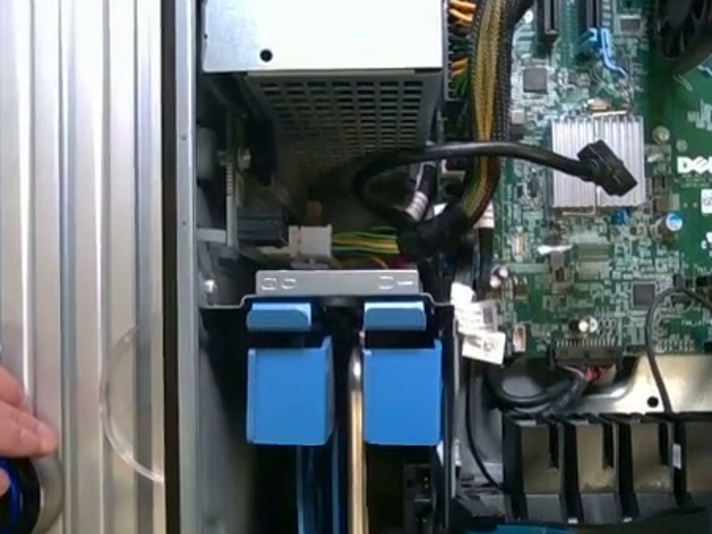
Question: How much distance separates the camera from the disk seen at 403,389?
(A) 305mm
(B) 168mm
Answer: (B)

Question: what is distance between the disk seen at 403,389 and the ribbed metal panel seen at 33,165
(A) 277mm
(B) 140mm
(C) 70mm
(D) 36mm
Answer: (A)

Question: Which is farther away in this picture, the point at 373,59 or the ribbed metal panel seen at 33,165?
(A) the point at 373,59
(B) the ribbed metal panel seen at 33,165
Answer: (B)

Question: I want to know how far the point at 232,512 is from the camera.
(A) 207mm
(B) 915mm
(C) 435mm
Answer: (A)

